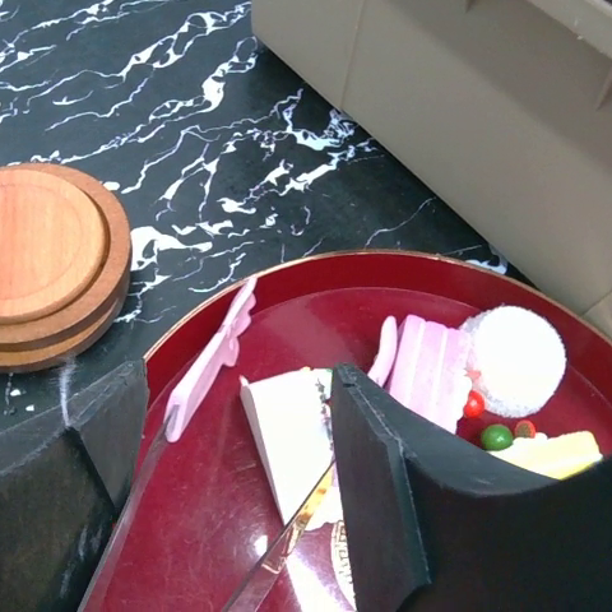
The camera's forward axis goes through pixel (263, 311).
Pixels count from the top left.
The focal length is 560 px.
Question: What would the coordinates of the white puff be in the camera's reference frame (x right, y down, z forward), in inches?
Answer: 5.0, 0.8, 10.8

